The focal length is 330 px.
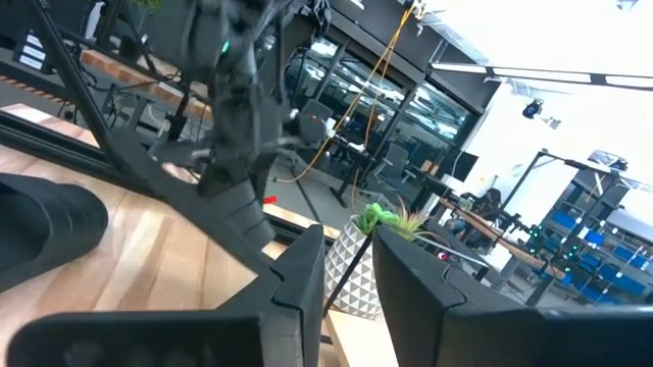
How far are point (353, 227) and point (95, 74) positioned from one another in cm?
133.1

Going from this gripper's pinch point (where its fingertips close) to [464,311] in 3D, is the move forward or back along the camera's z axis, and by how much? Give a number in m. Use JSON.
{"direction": "back", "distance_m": 0.051}

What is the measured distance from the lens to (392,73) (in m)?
4.696

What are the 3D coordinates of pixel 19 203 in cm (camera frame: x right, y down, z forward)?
(-28.2, 2.1, 30.3)

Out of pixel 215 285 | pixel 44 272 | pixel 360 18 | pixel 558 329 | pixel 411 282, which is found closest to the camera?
pixel 558 329

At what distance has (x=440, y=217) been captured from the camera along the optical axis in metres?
3.806

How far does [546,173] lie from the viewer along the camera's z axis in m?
3.813

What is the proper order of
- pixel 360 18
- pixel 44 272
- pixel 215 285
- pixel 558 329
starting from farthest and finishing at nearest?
pixel 360 18
pixel 215 285
pixel 44 272
pixel 558 329

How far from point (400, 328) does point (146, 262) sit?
39.2 centimetres

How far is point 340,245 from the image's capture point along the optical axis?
0.533 meters

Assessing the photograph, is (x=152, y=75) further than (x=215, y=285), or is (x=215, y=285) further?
(x=152, y=75)

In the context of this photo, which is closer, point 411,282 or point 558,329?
point 558,329

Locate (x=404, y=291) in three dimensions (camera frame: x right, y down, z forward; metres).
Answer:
(0.019, 0.027, 0.080)

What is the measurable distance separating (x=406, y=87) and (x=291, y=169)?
6.756ft

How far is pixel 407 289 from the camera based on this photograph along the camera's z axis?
78 millimetres

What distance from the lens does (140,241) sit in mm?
422

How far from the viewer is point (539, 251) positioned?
10.470 feet

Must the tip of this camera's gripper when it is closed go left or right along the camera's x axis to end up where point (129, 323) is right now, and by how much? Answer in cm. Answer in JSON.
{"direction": "left", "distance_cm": 3.1}

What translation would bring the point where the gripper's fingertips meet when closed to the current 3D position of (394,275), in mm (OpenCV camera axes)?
(8, 6, -23)

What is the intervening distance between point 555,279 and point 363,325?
11.143ft

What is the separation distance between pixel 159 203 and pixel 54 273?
0.225 meters

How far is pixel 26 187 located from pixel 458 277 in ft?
1.250

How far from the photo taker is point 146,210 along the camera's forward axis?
0.495 metres

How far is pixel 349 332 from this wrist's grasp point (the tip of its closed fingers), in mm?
338

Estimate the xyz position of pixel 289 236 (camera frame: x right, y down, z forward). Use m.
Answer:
(-0.067, 0.105, 0.631)

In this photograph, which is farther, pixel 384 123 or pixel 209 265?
pixel 384 123

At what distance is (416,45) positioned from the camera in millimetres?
4642
